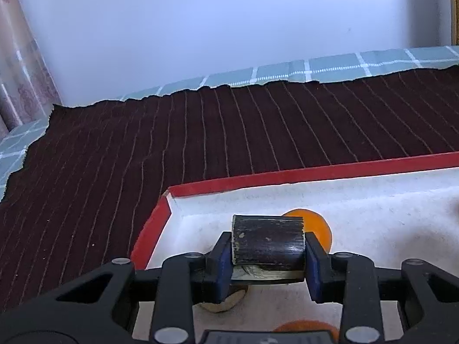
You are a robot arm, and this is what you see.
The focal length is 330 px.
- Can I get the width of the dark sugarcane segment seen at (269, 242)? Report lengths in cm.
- Close to 3.0cm.
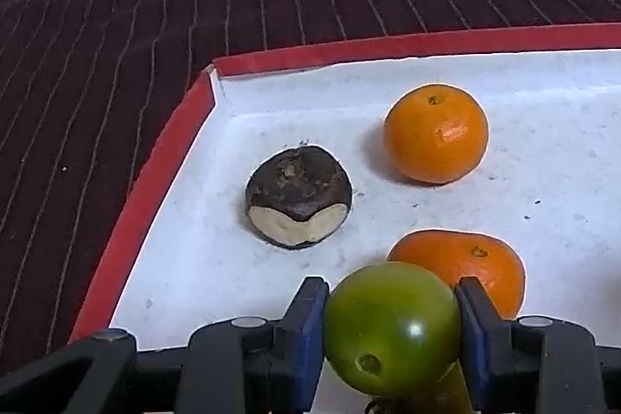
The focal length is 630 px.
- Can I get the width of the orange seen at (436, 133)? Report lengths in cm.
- Close to 4.1cm.
